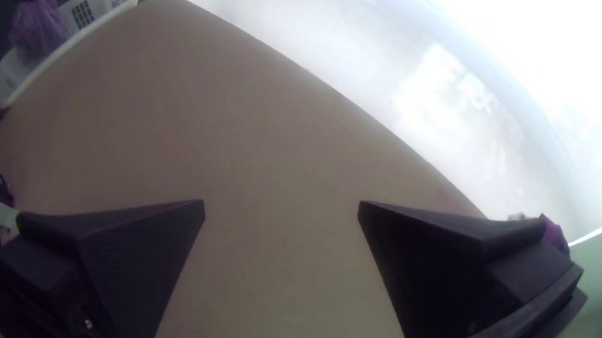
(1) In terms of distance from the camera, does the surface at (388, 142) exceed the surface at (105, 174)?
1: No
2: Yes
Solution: 2
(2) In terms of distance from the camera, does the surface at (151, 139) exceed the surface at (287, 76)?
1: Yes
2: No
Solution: 2
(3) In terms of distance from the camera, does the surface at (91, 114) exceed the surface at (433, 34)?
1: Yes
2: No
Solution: 2
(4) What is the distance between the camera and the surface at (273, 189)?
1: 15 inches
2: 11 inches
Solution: 1
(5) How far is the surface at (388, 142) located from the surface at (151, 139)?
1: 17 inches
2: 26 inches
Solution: 1
